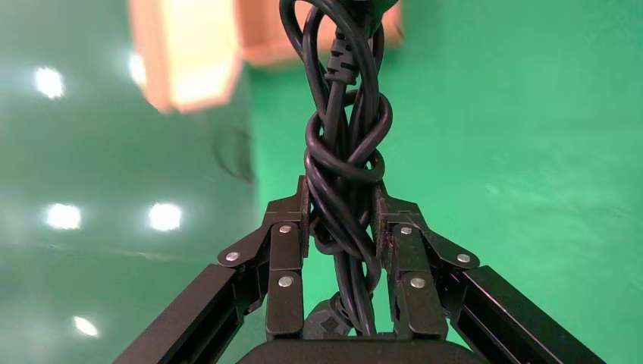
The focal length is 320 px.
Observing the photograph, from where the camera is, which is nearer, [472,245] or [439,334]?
[439,334]

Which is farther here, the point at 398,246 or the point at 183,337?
the point at 398,246

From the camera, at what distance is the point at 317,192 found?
0.14 m

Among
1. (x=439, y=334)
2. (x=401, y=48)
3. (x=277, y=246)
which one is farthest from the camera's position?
(x=401, y=48)

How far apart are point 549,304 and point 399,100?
271mm

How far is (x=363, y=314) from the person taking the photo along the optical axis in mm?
154

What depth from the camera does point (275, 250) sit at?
106mm

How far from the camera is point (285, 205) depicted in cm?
13.7

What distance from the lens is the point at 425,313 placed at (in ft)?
0.27

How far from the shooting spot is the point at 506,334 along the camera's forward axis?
3.45 inches

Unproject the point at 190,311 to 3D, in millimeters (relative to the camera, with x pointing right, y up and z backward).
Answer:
(-33, -33, -84)

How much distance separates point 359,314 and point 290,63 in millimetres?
308

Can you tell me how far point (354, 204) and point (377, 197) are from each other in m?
0.01

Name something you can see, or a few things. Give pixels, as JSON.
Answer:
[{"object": "power cord", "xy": [344, 143]}]

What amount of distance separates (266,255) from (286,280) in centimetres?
2.2

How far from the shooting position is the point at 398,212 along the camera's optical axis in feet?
0.44

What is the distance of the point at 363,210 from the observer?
152 millimetres

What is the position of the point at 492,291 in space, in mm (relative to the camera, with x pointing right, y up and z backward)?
(50, -31, -93)
